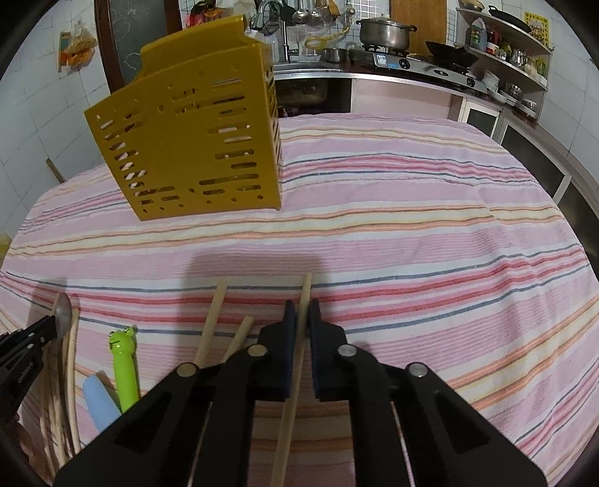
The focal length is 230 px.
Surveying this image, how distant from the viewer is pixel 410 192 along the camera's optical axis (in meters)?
0.19

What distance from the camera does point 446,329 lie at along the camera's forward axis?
113 millimetres

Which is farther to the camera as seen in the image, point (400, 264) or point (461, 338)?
point (400, 264)

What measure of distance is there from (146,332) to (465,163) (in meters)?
0.36

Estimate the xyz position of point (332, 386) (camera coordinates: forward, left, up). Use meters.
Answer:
(0.064, -0.010, -0.045)

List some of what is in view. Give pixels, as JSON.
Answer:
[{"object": "pot", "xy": [385, 29]}]

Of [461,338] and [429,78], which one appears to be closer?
[461,338]

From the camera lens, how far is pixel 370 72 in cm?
69.7

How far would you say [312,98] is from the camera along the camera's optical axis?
2.759 feet

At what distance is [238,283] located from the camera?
0.14 m

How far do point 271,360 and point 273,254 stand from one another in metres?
0.09

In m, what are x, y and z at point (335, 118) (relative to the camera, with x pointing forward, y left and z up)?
(0.292, -0.049, 0.182)

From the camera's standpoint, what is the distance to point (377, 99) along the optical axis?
0.80 meters

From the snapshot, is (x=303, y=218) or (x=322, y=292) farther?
(x=303, y=218)

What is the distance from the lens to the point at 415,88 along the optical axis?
0.75 meters

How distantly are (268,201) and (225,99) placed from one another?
89mm

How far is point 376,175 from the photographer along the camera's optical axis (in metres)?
0.21

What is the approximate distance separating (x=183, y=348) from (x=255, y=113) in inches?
6.01
